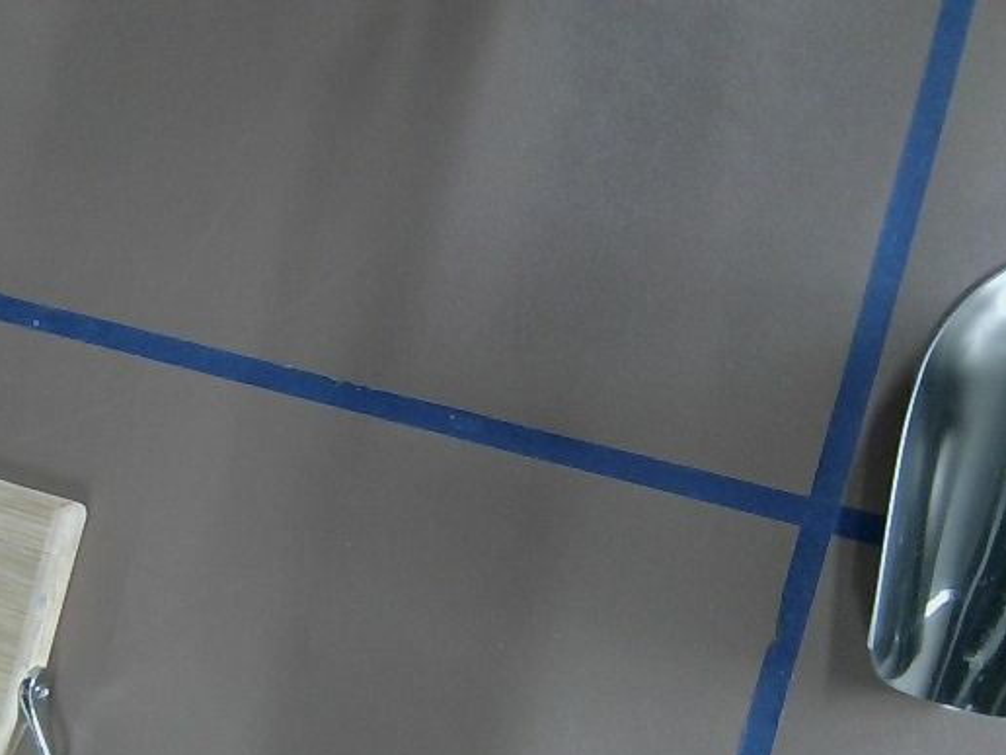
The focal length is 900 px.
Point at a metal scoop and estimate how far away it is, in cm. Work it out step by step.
Location: (946, 623)
Edge pixels: (944, 322), (944, 703)
Size in pixels = 703 - 322 = 381 px
Physical size ~ 12.1 cm
Depth = focal length * physical size / size in pixels = 900 * 12.1 / 381 = 28.6 cm
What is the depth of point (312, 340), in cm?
32.8
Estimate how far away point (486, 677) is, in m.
0.317
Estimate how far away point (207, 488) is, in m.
0.332
